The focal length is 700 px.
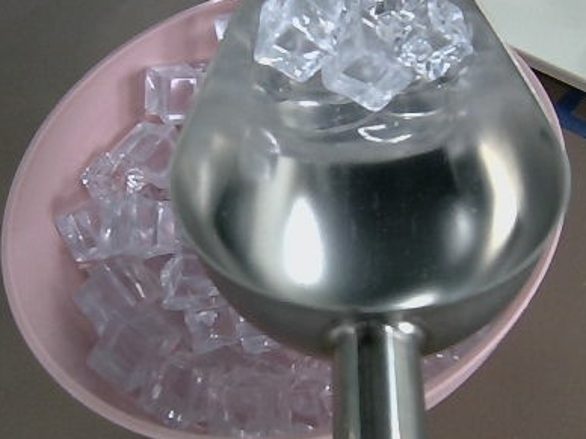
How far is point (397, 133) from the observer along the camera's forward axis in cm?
17.0

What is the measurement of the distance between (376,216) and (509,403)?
0.16 m

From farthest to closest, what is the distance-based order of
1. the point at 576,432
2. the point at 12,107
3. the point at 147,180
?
the point at 12,107 > the point at 147,180 > the point at 576,432

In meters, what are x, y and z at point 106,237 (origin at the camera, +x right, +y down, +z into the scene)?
(-0.074, 0.007, 0.280)

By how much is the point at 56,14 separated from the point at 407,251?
40.8 cm

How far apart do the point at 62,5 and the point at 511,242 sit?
419 millimetres

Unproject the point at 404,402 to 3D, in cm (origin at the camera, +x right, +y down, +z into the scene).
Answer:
(2.1, 3.4, 13.0)

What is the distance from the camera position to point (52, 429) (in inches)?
12.32

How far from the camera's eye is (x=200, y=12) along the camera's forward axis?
0.31 m

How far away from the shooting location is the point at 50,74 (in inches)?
17.64

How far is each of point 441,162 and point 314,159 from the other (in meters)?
0.03

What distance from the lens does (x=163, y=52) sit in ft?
1.01

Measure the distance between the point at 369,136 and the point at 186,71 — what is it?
0.16m

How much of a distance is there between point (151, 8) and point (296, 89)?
1.032ft

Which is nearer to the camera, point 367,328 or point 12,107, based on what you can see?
point 367,328

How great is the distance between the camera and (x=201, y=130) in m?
0.17

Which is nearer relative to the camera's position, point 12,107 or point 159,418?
point 159,418

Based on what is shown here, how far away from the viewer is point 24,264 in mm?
258

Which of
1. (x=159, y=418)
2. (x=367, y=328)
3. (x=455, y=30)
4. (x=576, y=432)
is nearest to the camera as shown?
(x=367, y=328)

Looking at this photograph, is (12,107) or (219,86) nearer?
(219,86)

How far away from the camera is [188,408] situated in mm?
243

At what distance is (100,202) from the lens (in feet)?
0.94

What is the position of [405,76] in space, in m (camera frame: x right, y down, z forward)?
(0.031, -0.039, 0.192)
